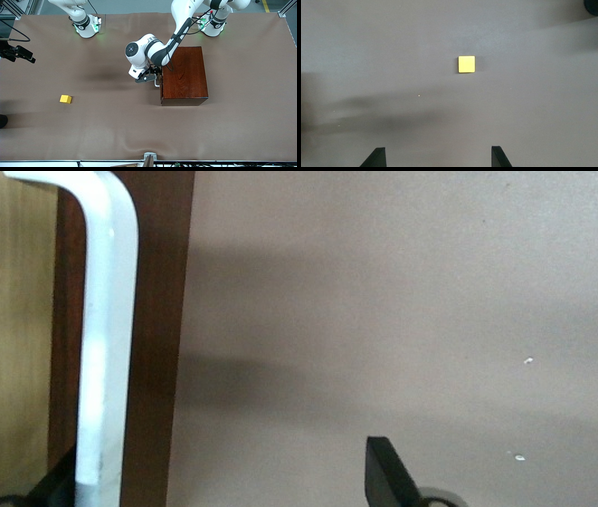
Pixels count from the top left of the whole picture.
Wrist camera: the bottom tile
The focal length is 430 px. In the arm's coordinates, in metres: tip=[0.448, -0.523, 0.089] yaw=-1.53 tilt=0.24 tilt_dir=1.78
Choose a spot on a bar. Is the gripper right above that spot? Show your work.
Bar: at (106, 357)
Going straight down, the gripper lands at: (288, 375)
Error right in the image ≈ -0.021 m
Error up in the image ≈ 0.052 m
Image right, in the arm's axes = (cos(yaw), sin(yaw)) = (cos(-1.53), sin(-1.53)) = (0.041, -0.999)
Image up, in the arm's axes = (-sin(yaw), cos(yaw)) = (0.999, 0.041)
Move = error right × image right + error up × image up = -0.021 × (0.041, -0.999) + 0.052 × (0.999, 0.041) = (0.051, 0.023) m
New position = tip + move = (0.448, -0.523) + (0.051, 0.023) = (0.499, -0.500) m
Length of the move = √(0.051² + 0.023²) = 0.056 m
Lined up (within 0.02 m)? 0.056 ≥ 0.02, so no
